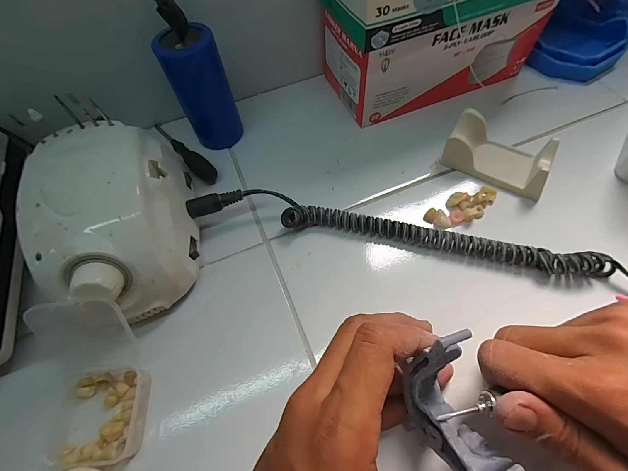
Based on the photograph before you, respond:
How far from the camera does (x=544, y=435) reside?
14.8 cm

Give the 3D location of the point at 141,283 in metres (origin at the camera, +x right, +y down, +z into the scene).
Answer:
(-0.120, 0.033, 0.214)

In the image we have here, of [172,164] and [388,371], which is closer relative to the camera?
[388,371]

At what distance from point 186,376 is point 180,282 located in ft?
0.273

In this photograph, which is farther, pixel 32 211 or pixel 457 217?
pixel 457 217

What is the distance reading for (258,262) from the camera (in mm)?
311

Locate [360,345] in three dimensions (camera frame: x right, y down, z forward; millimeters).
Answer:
(23, 54, 152)

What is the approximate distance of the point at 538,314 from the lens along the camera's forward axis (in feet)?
0.753

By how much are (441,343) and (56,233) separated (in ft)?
0.781

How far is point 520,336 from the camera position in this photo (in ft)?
0.605

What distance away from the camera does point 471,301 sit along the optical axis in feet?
0.784

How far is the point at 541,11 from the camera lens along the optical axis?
290 millimetres

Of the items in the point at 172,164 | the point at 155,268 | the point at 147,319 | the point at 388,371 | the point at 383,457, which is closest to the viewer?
the point at 388,371

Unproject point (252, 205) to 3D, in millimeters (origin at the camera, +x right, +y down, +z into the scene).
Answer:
(-58, -28, 292)

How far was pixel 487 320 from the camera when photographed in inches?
9.10

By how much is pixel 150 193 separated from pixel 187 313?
0.342ft

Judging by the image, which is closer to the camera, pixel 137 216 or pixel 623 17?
pixel 137 216

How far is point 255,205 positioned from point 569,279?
0.266m

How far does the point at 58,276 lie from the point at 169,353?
0.318 ft

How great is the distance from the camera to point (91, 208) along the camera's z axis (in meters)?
0.204

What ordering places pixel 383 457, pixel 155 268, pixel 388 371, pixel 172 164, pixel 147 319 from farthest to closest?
pixel 172 164, pixel 147 319, pixel 155 268, pixel 383 457, pixel 388 371

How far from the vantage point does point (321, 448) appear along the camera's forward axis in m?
0.133

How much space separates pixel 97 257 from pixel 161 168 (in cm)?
8.0
